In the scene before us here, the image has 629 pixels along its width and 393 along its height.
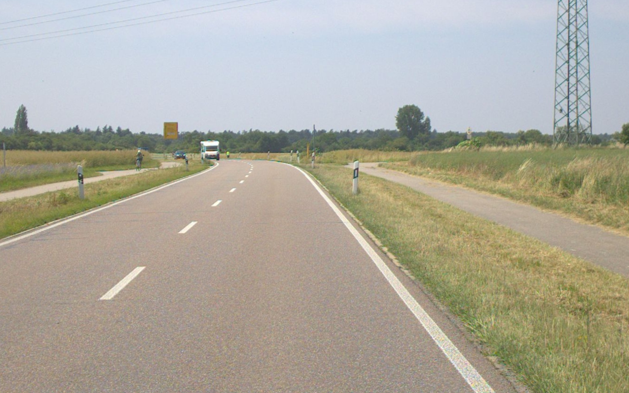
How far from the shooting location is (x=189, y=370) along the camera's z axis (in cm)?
1086

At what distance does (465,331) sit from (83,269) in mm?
7815

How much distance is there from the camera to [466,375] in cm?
1071

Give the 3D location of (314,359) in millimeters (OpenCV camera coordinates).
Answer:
(-3, 1143, 11388)

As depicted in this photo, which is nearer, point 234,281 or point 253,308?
point 253,308

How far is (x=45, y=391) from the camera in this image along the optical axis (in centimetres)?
984

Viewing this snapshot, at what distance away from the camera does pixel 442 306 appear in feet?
49.6

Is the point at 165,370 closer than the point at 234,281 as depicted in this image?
Yes

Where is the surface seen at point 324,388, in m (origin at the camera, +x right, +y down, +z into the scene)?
(0.06, 1.19, 10.06)

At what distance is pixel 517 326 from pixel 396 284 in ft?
15.5

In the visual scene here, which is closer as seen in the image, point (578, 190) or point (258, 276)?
point (258, 276)

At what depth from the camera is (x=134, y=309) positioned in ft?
48.8

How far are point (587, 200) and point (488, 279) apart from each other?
26.5 meters

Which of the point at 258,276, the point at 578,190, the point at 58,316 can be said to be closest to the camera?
the point at 58,316

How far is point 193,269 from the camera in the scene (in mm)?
19485

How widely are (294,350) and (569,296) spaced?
5.16 metres

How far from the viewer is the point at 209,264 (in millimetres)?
20287

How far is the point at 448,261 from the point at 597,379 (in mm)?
9638

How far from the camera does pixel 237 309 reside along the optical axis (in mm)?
14812

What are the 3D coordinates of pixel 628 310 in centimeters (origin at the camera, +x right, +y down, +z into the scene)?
(304, 109, 1568)

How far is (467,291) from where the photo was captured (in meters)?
15.9

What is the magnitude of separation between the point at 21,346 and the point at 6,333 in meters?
0.90

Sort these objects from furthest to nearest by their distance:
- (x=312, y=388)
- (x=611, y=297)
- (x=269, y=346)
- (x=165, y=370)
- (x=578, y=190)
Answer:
(x=578, y=190) > (x=611, y=297) > (x=269, y=346) > (x=165, y=370) > (x=312, y=388)
